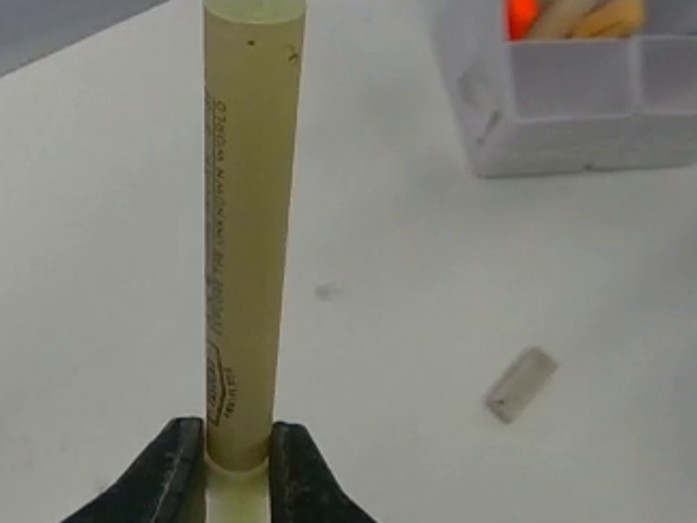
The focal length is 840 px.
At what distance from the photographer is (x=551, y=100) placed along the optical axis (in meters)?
0.654

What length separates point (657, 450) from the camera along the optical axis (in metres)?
0.570

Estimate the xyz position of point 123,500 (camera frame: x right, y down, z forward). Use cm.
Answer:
(-2.8, 2.9, 10.0)

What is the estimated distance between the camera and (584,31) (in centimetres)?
60.5

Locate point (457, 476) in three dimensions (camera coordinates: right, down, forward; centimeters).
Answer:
(6.8, 13.5, 52.7)

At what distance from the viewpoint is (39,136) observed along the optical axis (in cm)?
57.3

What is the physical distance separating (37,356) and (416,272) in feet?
0.850

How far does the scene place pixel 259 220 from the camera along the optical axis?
10.8 cm

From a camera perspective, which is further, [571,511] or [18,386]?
[571,511]

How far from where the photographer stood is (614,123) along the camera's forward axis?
612 mm

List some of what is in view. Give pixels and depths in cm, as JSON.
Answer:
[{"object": "white four-compartment tray", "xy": [581, 138], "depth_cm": 62.1}, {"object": "long pale yellow bar", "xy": [248, 203], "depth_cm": 10.6}, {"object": "orange-capped marker", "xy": [521, 9], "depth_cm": 60.1}, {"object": "small grey block", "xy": [521, 384], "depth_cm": 56.7}]

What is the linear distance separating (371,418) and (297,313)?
0.084 m

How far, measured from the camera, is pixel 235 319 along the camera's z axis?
0.117m

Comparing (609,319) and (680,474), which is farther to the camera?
(609,319)

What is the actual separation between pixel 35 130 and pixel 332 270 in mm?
227

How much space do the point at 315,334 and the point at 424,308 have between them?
0.080 meters

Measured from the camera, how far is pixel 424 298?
0.584 meters
